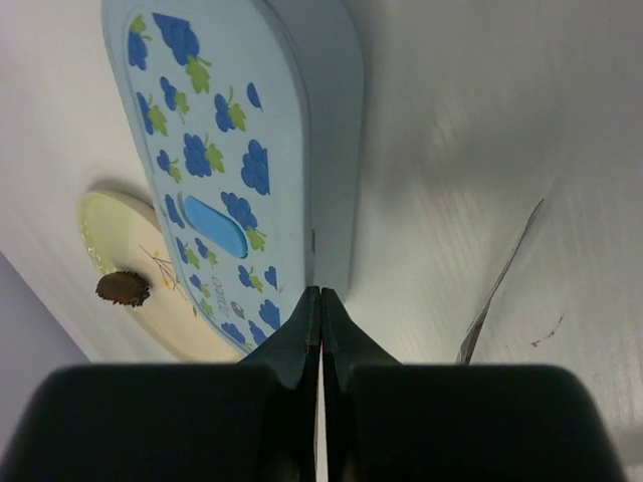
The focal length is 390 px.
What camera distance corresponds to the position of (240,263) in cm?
17.5

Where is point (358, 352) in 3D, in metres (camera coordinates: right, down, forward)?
(0.007, 0.023, 0.085)

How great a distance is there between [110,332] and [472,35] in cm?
64.4

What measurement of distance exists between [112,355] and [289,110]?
2.355ft

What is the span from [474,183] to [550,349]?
0.082m

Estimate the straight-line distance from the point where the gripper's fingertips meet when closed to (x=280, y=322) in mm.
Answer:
37

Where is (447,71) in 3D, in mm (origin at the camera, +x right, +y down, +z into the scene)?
(41, -58, 132)

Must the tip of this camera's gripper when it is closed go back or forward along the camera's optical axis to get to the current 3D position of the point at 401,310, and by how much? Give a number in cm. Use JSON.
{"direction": "forward", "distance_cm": 5.8}

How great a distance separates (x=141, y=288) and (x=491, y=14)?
1.116 feet

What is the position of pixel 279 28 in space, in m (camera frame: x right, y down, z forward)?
(-0.012, -0.059, 0.106)

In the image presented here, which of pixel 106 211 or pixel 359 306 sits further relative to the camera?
pixel 106 211

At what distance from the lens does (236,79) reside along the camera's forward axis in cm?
12.1

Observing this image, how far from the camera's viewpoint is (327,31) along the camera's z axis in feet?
0.412

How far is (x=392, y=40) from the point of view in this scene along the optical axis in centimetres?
13.6

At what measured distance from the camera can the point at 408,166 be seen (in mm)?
159

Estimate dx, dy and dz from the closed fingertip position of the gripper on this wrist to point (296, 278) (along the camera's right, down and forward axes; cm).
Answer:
(-1.0, -0.6, 0.6)

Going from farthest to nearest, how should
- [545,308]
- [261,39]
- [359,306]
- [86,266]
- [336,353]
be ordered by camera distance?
[86,266] > [359,306] > [545,308] > [261,39] > [336,353]

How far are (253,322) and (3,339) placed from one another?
864 mm

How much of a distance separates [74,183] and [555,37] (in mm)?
392

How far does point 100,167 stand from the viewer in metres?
0.315

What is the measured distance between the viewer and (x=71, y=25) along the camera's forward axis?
236 mm

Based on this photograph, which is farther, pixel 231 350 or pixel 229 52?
pixel 231 350

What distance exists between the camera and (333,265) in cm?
18.6

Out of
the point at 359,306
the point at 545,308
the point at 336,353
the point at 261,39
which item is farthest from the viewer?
the point at 359,306

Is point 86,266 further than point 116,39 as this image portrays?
Yes

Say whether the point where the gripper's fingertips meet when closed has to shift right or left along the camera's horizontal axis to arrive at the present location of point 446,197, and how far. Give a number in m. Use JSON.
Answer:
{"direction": "right", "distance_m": 0.050}

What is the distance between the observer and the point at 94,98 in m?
0.265
